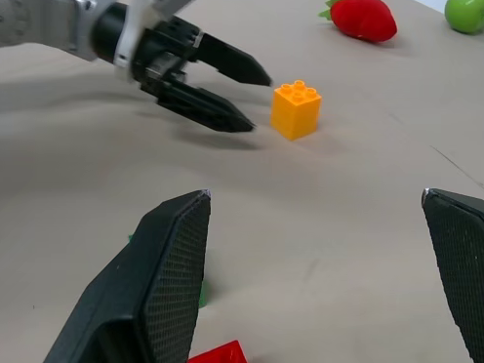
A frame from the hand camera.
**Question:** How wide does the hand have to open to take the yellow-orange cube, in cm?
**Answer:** 4.3

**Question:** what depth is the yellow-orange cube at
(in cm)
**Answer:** 33.4

